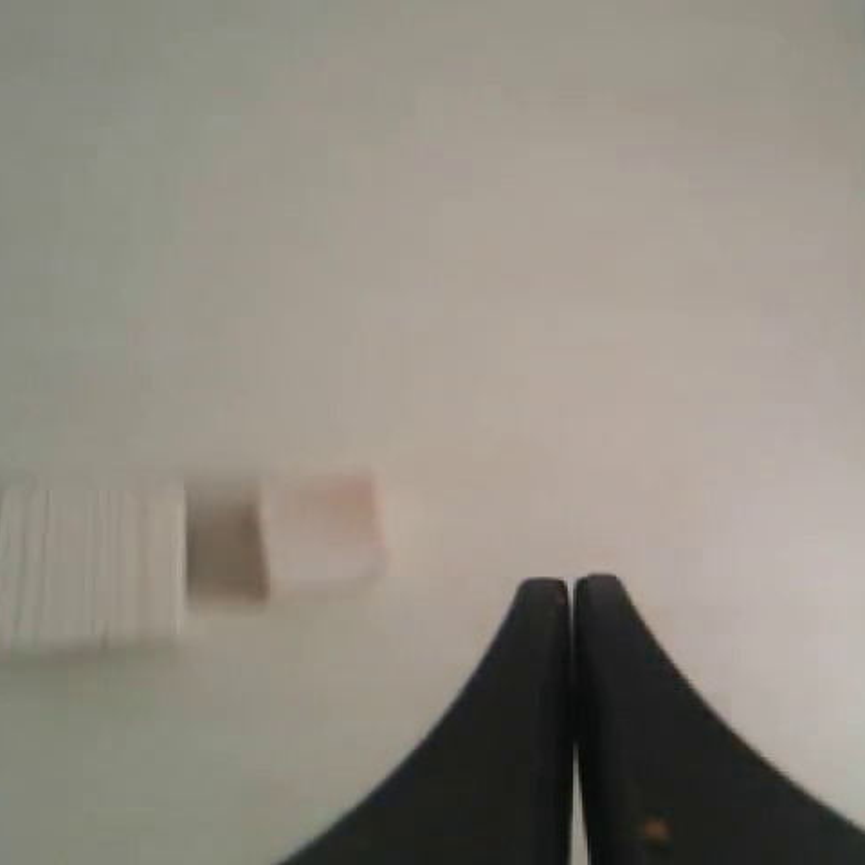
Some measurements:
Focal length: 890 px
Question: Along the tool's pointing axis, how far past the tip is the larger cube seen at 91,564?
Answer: About 138 mm, forward only.

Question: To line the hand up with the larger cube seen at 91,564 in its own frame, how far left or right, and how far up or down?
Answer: It's 141 mm left and 69 mm down in the gripper's frame.

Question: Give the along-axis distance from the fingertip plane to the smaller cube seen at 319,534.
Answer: About 157 mm, forward only.

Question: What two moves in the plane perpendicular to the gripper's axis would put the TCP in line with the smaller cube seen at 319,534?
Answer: You'd move 77 mm left and 70 mm down.

